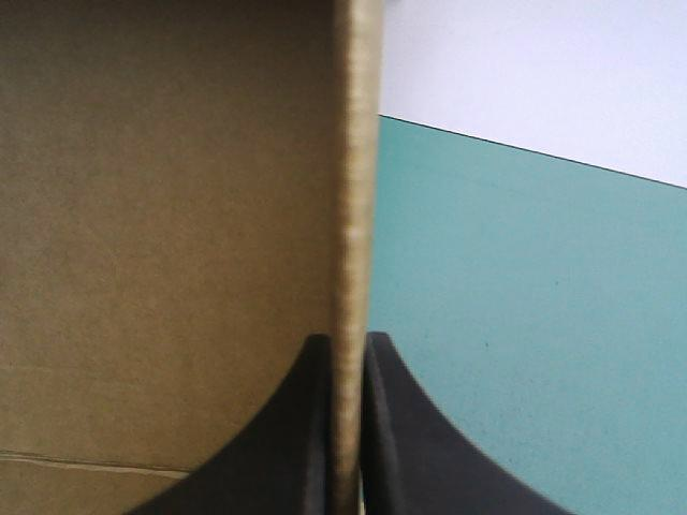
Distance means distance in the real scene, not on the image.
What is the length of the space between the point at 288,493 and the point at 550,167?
1.733 feet

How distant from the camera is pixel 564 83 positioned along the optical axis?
0.544 m

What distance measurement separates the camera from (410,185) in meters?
0.535

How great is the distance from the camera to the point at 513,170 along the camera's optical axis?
53.7 cm

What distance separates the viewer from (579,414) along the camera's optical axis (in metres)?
0.420

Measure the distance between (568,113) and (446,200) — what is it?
0.163 meters

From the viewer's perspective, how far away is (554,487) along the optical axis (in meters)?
0.396

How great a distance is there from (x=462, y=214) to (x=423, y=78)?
0.163 m

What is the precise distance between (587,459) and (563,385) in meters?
0.056

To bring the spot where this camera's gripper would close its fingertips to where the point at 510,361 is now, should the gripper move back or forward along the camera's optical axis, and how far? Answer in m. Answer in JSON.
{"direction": "forward", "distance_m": 0.321}

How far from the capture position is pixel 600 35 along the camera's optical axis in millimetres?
516

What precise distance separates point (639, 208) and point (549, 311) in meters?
0.144

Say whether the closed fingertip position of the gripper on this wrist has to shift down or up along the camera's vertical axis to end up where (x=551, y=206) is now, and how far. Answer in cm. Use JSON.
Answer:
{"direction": "up", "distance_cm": 5.7}

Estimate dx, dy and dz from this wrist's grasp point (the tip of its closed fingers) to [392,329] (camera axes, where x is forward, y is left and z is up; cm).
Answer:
(33.9, -4.2, -5.3)

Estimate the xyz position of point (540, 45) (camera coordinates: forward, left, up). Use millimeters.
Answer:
(533, -197, 187)

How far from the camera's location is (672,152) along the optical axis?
538mm

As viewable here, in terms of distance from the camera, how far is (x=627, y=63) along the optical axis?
52.1 centimetres

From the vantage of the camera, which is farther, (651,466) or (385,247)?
(385,247)

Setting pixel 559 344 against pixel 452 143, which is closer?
pixel 559 344

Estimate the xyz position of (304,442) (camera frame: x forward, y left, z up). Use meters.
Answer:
(0.076, 0.005, -0.030)

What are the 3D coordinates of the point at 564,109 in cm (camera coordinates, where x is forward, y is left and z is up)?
(55.3, -23.0, 12.7)

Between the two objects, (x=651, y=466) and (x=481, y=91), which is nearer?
(x=651, y=466)

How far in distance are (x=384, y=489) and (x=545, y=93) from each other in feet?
1.823

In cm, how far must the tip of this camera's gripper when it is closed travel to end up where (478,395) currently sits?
34.2

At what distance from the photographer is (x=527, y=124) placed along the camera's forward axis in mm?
565
